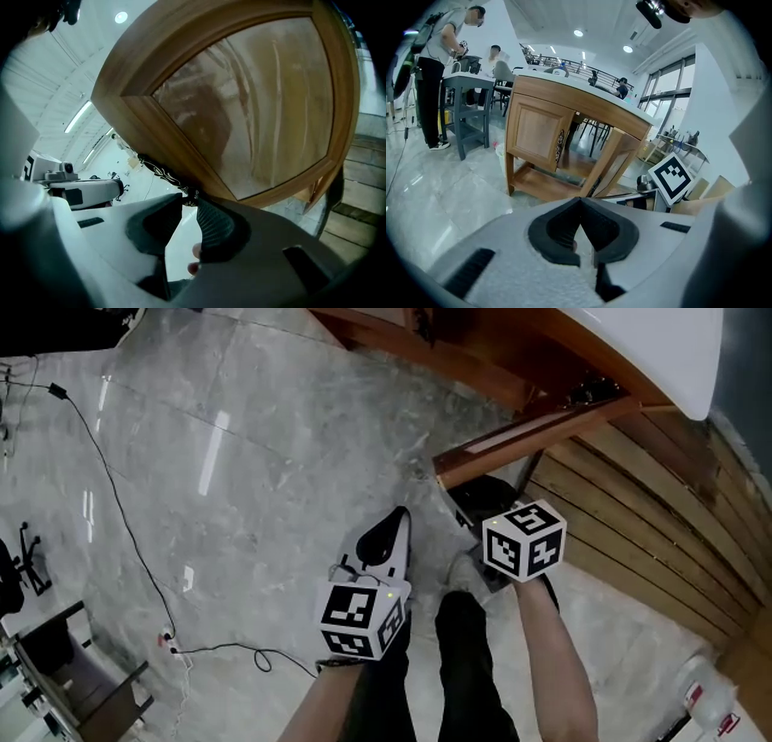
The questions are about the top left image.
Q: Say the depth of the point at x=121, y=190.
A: About 4 inches
